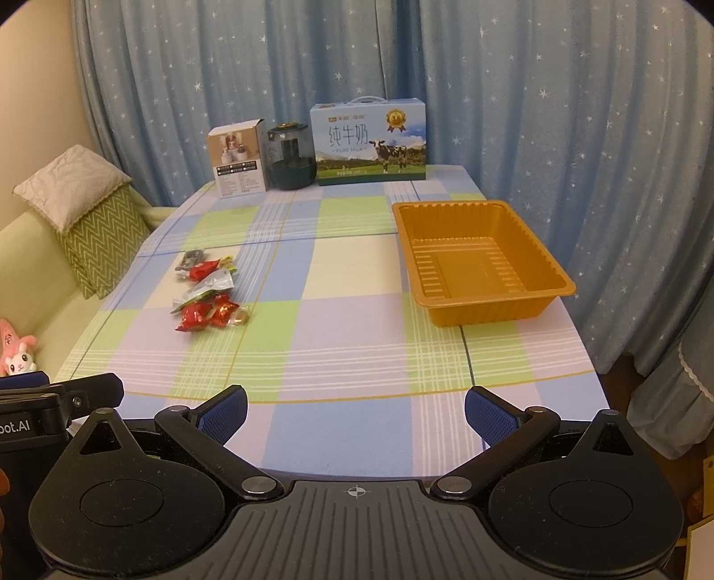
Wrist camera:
**Question:** Estimate the distance between the camera and the spot at <519, 535>. [cm] Reply in plain English.
**Answer:** Roughly 4.1cm from the viewpoint.

**Question:** How far does the camera sit from the spot at <237, 155>, in cm? Reply in plain English.
**Answer:** 76.2cm.

**Question:** Which object has the greater depth, the spot at <123, 196> or the spot at <316, 194>? Reply in plain English.
**Answer:** The spot at <123, 196> is farther.

**Question:** What depth does the camera see the spot at <494, 297> at, in cm? Reply in plain English.
**Answer:** Estimated at 36.9cm.

